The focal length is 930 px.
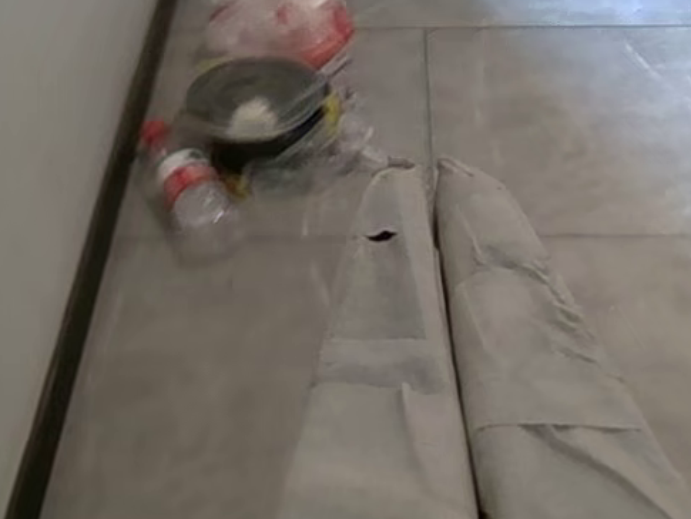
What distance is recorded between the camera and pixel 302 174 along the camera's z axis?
3.650ft

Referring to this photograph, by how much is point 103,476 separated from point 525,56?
786mm

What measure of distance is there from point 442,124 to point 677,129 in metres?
0.29

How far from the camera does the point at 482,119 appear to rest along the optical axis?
1.17 m

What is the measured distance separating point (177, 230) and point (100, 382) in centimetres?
21.4

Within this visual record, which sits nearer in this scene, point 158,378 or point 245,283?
point 158,378

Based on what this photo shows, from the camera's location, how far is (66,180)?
36.44 inches

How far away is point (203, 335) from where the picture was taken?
94.8cm

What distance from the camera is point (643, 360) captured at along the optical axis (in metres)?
0.91

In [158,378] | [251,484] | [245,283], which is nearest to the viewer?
[251,484]

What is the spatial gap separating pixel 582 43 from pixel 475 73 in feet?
0.55

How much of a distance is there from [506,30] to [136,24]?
51.4cm

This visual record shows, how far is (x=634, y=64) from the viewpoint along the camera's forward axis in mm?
1234

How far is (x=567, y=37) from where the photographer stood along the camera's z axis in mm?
1281

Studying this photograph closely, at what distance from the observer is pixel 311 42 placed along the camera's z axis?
1172 millimetres

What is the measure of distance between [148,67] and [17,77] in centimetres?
43.7

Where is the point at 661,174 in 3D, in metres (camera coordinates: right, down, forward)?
(0.376, -0.101, 1.089)

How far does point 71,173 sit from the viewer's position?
944 mm

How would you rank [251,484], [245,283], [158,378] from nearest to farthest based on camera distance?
[251,484] < [158,378] < [245,283]

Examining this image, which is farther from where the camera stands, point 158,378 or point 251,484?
point 158,378

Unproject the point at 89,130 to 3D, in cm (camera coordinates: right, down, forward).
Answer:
(-27.8, -14.0, 99.5)

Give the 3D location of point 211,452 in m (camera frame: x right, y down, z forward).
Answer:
(-0.124, 0.178, 0.857)
